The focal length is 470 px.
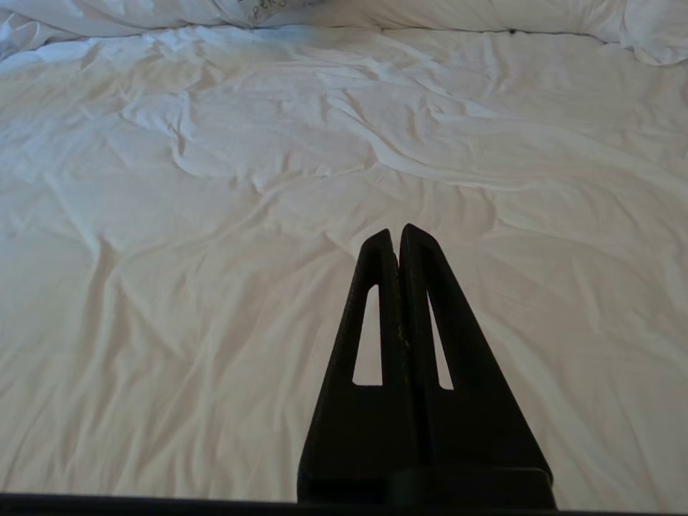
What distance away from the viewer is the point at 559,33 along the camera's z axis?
1012 mm

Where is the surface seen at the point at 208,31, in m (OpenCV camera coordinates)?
(-0.316, -0.526, 1.089)

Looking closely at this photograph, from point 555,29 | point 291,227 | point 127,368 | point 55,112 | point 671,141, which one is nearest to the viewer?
point 127,368

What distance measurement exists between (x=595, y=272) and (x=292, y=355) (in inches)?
12.81

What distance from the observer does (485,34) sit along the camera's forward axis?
1.03m

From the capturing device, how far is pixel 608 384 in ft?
1.27

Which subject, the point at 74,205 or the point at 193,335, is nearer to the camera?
the point at 193,335

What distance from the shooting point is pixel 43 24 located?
1.04 m

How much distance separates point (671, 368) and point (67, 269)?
61.4 cm

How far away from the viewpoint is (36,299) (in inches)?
19.28

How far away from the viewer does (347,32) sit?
1062mm

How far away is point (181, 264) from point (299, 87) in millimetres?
478

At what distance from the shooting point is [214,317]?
0.46 m

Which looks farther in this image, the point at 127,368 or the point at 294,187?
the point at 294,187

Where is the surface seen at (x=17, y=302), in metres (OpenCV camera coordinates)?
(-0.341, 0.046, 0.487)

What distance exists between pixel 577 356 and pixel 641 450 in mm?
88

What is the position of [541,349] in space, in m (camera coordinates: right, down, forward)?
(0.179, 0.083, 0.415)

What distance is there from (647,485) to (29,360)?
0.53 metres

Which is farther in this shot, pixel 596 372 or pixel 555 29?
pixel 555 29

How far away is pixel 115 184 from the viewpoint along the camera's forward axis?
2.114ft

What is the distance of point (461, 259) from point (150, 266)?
34.4 centimetres

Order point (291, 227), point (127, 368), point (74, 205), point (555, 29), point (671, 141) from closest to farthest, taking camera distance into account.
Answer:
point (127, 368)
point (291, 227)
point (74, 205)
point (671, 141)
point (555, 29)

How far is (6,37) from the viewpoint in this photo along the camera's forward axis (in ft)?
3.42
